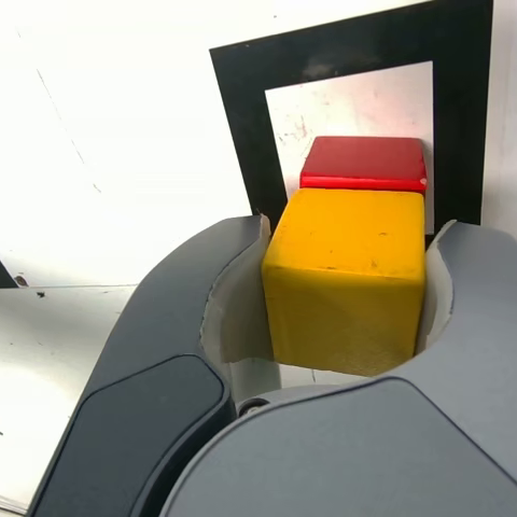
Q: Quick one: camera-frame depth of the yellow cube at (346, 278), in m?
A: 0.10 metres
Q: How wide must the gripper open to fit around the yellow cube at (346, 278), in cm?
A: 4 centimetres
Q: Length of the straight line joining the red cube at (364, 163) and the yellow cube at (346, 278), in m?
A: 0.06 metres
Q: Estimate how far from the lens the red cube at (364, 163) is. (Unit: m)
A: 0.14 metres
